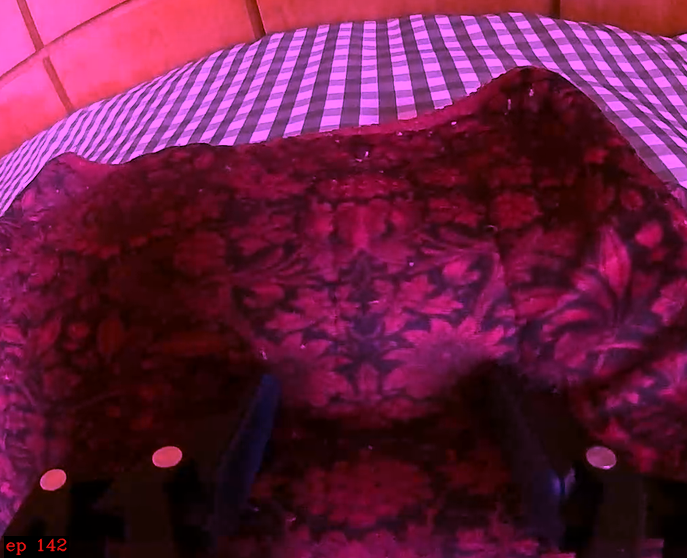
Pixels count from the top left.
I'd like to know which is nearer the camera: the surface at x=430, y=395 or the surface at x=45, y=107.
Of the surface at x=430, y=395 and the surface at x=45, y=107, the shallower in depth is the surface at x=430, y=395.
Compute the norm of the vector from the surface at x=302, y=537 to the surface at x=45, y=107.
The vector from the surface at x=302, y=537 to the surface at x=45, y=107 has a length of 78.1 cm.
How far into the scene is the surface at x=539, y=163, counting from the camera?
The distance from the camera to the surface at x=539, y=163 is 13.7 cm.
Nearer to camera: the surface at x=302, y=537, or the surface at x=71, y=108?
Comparing the surface at x=302, y=537 and the surface at x=71, y=108, the smaller distance from the camera belongs to the surface at x=302, y=537.
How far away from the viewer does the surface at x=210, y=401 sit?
The surface at x=210, y=401 appears at a camera distance of 11.8 cm.
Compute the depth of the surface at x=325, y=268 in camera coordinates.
The depth of the surface at x=325, y=268 is 13.3 cm.
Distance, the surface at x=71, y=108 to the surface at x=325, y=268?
The distance of the surface at x=71, y=108 from the surface at x=325, y=268 is about 68.8 cm.
